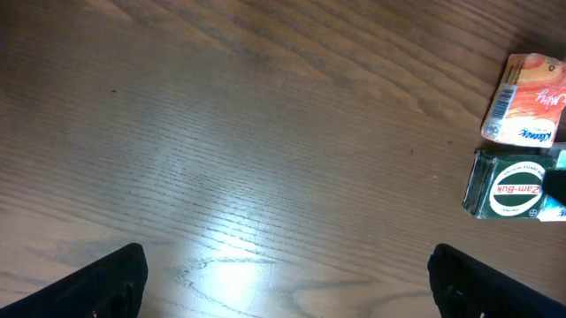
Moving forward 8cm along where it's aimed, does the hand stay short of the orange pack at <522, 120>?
yes
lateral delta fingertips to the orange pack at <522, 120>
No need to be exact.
8in to the right
